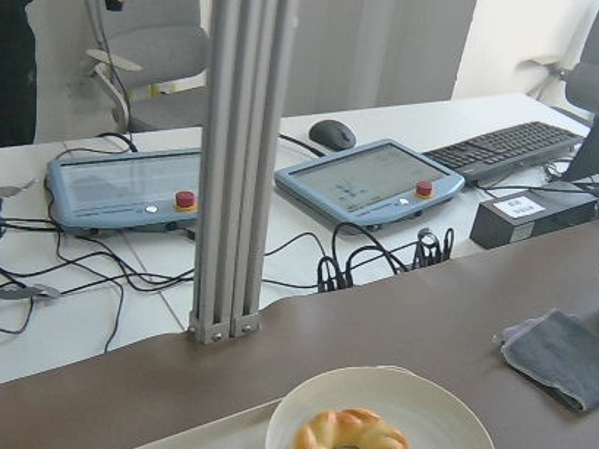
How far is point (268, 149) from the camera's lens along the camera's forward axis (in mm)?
616

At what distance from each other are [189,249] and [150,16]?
151.5 centimetres

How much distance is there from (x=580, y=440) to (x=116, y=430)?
1.419ft

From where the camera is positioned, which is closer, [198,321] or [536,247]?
[198,321]

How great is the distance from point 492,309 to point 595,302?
0.487ft

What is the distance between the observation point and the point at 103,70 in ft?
7.025

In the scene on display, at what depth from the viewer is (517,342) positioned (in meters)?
0.737

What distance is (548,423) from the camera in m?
0.647

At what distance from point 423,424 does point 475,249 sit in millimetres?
542

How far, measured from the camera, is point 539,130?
5.001 ft

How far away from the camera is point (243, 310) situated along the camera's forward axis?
697 mm

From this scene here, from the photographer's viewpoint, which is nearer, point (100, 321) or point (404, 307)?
point (404, 307)

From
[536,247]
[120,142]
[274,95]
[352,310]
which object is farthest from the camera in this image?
[120,142]

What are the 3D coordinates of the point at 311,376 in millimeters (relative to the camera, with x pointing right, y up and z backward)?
(11, -151, -670)

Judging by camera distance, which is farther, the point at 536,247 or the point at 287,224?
the point at 287,224

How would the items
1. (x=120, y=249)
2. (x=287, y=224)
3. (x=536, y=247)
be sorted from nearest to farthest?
(x=536, y=247) < (x=120, y=249) < (x=287, y=224)

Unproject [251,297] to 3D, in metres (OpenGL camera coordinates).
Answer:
(-0.049, -0.074, -0.693)

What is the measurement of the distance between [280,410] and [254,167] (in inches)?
8.49

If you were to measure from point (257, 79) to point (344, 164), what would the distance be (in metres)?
0.701

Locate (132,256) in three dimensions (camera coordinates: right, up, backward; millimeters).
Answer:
(-237, -47, -998)

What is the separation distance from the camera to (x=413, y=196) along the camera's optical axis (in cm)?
118.1

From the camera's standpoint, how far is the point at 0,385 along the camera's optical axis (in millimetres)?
622

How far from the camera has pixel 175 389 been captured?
637mm
